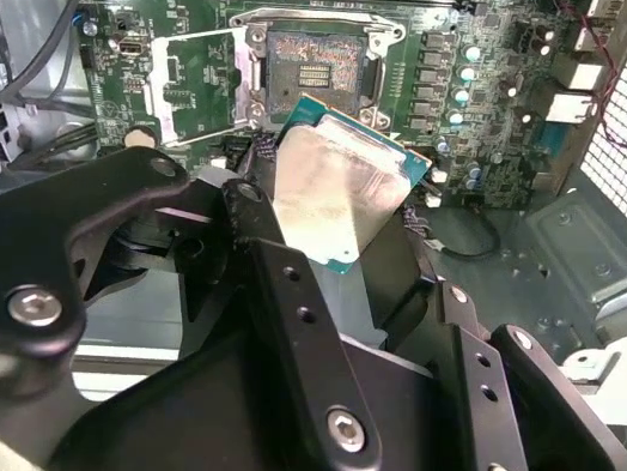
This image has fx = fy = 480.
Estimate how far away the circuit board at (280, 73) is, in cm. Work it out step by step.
Real span ≈ 28.5 cm
Opposite edges: (87, 73), (551, 73)
Span in pixels = 551 - 87 = 464 px
Depth = focal length * real span / span in pixels = 480 * 28.5 / 464 = 29.5 cm
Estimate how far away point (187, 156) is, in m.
0.327
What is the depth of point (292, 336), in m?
0.072
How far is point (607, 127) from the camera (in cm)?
26.2
